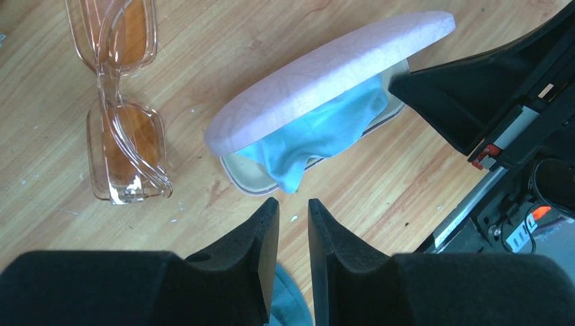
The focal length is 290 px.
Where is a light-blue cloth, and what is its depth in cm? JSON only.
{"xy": [326, 130], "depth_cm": 22.9}
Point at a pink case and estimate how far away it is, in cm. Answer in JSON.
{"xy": [372, 50], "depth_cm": 14.8}
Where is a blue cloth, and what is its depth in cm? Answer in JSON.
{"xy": [290, 310], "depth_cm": 26.7}
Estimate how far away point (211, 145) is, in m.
0.162
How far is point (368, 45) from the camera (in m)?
0.151
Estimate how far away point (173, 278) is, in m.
0.034
